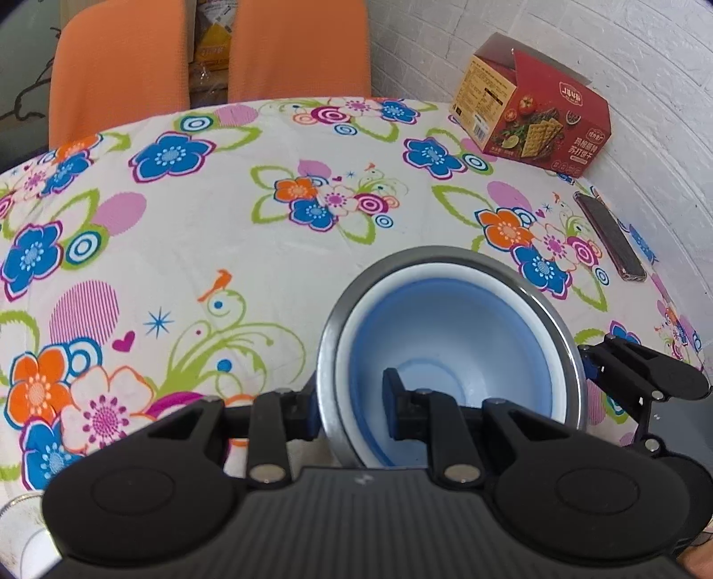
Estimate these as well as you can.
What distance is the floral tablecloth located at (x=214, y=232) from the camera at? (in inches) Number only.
9.2
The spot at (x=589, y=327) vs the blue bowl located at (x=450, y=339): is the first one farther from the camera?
Yes.
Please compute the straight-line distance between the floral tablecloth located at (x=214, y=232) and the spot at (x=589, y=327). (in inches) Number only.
14.0
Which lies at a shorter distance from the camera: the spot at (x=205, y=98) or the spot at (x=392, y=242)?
spot at (x=392, y=242)
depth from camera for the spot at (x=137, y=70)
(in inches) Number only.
18.3
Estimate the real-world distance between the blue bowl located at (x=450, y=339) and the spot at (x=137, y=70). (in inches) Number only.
31.9
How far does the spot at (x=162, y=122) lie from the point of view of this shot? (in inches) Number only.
11.7
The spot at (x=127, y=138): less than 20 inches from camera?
Yes.
